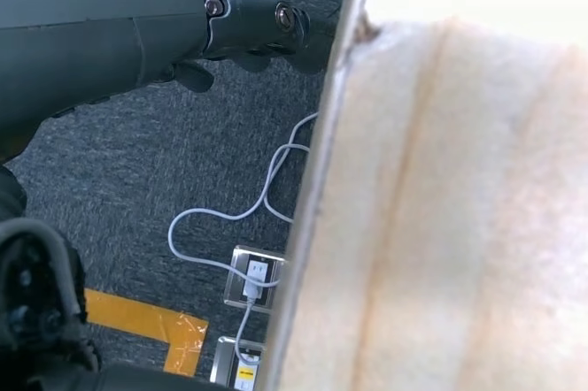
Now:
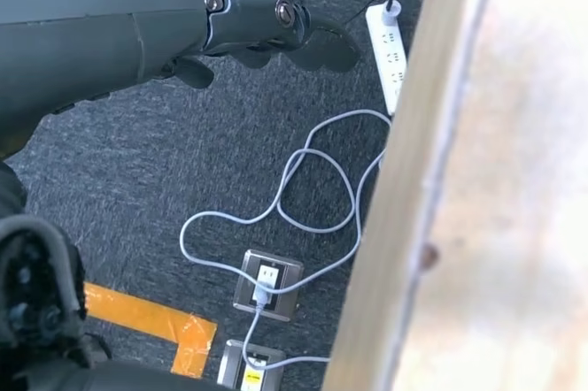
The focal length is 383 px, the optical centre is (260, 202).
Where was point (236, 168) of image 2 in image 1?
[222, 165]
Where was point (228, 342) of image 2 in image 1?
[219, 339]
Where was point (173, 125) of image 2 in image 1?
[158, 125]
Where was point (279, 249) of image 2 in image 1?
[268, 243]
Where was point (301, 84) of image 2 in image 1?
[283, 82]
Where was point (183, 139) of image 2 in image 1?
[168, 138]
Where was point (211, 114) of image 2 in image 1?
[195, 113]
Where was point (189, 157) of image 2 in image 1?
[175, 155]
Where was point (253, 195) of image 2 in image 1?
[240, 191]
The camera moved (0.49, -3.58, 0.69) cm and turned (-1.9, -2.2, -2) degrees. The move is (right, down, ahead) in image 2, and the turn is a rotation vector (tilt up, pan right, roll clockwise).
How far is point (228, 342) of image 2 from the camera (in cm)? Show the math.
In image 1: (219, 339)
Lens distortion: small
With the camera's turn undone = (219, 339) rotated by (1.9, 2.2, 2) degrees = (230, 323)
Shift in y = 323 − 342 = -19 px
Pixels from centre = 323 − 202 = 121 px
Depth = (focal length × move down − pixels from centre × move ahead) / shift = (383 × (-3.58) − 121 × 0.69) / (-19) = (-1371.14 − 83.49) / (-19) = -1454.63 / (-19) = 76.6 cm
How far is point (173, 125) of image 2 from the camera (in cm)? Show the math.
In image 1: (158, 125)
Lens distortion: small
With the camera's turn undone = (158, 125) rotated by (1.9, 2.2, 2) degrees = (176, 109)
Shift in y = 109 − 125 = -16 px
Pixels from centre = 109 − 202 = -93 px
Depth = (focal length × move down − pixels from centre × move ahead) / shift = (383 × (-3.58) − (-93) × 0.69) / (-16) = (-1371.14 − (-64.17)) / (-16) = -1306.97 / (-16) = 81.7 cm
